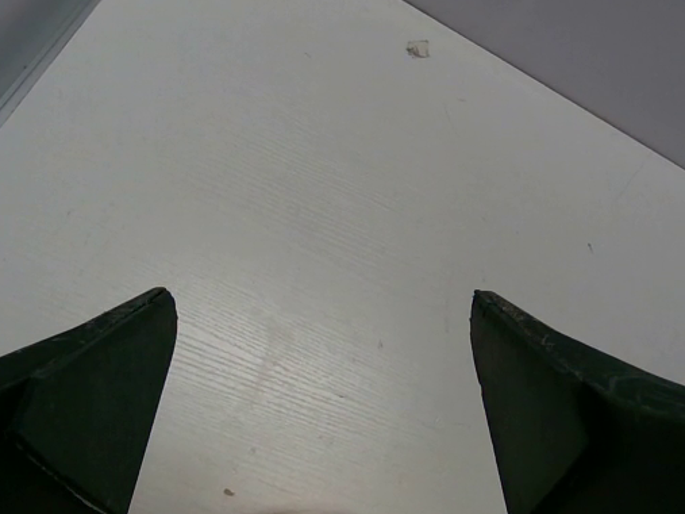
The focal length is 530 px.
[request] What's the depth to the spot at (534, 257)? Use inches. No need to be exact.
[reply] 20 in
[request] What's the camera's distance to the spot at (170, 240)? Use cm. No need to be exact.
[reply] 39 cm
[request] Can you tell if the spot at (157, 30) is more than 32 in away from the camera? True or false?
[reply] false
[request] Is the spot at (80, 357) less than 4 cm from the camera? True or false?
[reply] false
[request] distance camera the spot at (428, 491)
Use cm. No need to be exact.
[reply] 40 cm
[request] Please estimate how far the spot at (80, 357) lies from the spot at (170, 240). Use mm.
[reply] 310 mm
